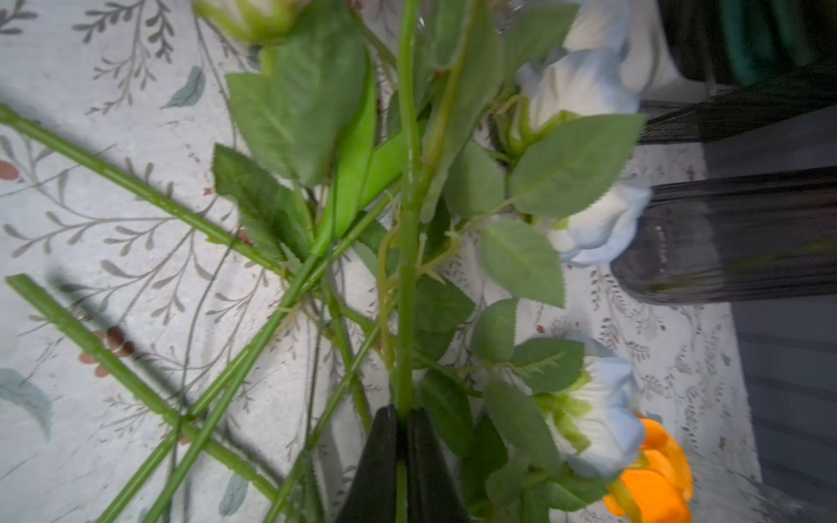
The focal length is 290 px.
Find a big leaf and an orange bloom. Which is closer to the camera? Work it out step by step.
Big leaf: pixel (568, 169), depth ≈ 14.2 cm
Orange bloom: pixel (661, 487), depth ≈ 19.8 cm
Compare the depths: 14.2 < 19.8
Closer: big leaf
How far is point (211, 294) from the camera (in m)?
0.14
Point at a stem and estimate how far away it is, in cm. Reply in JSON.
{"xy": [106, 168], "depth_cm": 12.4}
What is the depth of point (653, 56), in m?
0.22
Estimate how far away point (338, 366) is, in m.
0.16
